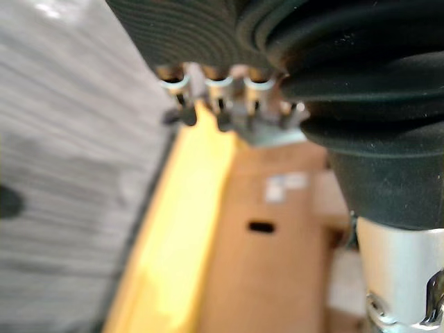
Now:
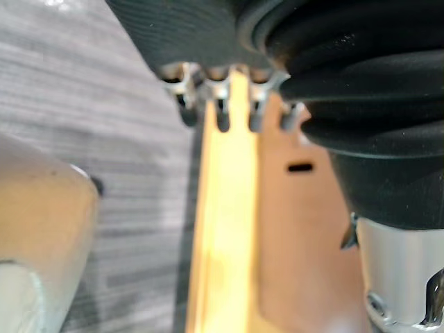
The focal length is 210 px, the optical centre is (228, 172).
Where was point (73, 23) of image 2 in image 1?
[57, 31]
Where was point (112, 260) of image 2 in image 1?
[4, 303]
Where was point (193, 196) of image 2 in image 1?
[139, 237]
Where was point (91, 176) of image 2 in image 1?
[11, 189]
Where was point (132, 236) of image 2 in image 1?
[42, 276]
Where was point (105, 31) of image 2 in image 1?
[90, 48]
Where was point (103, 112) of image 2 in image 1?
[58, 123]
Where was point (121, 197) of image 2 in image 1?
[44, 223]
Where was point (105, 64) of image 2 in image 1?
[78, 77]
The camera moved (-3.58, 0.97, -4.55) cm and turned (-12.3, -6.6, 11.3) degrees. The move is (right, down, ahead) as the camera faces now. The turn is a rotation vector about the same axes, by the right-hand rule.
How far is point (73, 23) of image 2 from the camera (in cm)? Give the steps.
Match in image 1: (57, 31)
Lens distortion: small
Without the rotation = (57, 31) rotated by (12.3, 6.6, -11.3) degrees = (42, 13)
Parallax in x = 42 - 73 = -31 px
Pixels from centre = 42 - 228 = -186 px
Depth = (focal length * move right - pixels from centre * move ahead) / parallax = (210 * (-3.58) - (-186) * (-4.55)) / (-31) = (-751.8 - 846.3) / (-31) = -1598.1 / (-31) = 51.6 cm
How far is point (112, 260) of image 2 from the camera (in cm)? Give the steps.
Match in image 1: (4, 303)
Lens distortion: too large to triangulate
Estimated depth: about 54.1 cm
